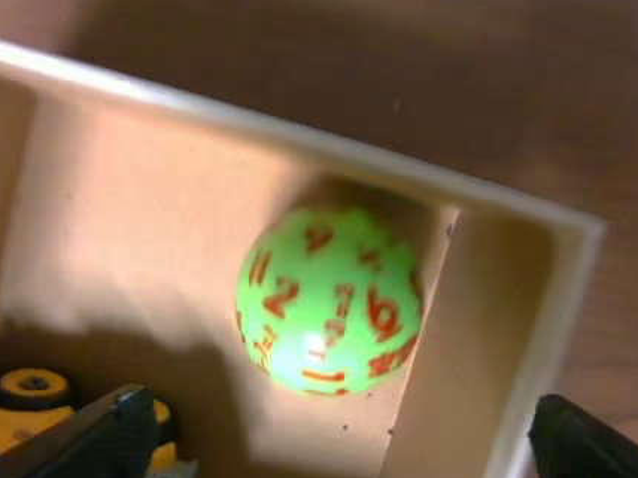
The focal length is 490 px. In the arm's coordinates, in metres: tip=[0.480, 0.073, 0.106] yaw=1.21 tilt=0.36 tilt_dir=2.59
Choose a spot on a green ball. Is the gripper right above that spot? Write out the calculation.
Green ball: at (330, 306)
Spot straight below the gripper: (327, 350)
Gap right in the image ≈ 0.000 m
Gap up in the image ≈ 0.014 m
Image right, in the arm's axes = (cos(yaw), sin(yaw)) = (cos(1.21), sin(1.21)) = (0.353, 0.936)
Image up, in the arm's axes = (-sin(yaw), cos(yaw)) = (-0.936, 0.353)
Move = gap right × image right + gap up × image up = 0.000 × (0.353, 0.936) + 0.014 × (-0.936, 0.353) = (-0.013, 0.005) m
Goal = tip + move = (0.480, 0.073) + (-0.013, 0.005) = (0.467, 0.078) m
Length of the move = √((-0.013)² + 0.005²) = 0.014 m
Lined up (within 0.02 m)? 0.014 < 0.02, so yes
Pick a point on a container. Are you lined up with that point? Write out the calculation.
Container: at (81, 188)
Spot straight below the gripper: (327, 350)
Gap right in the image ≈ -0.101 m
Gap up in the image ≈ 0.053 m
Image right, in the arm's axes = (cos(yaw), sin(yaw)) = (cos(1.21), sin(1.21)) = (0.353, 0.936)
Image up, in the arm's axes = (-sin(yaw), cos(yaw)) = (-0.936, 0.353)
Move = gap right × image right + gap up × image up = -0.101 × (0.353, 0.936) + 0.053 × (-0.936, 0.353) = (-0.085, -0.076) m
Goal = tip + move = (0.480, 0.073) + (-0.085, -0.076) = (0.395, -0.003) m
Length of the move = √((-0.085)² + (-0.076)²) = 0.114 m
Lined up (within 0.02 m)? 0.114 ≥ 0.02, so no
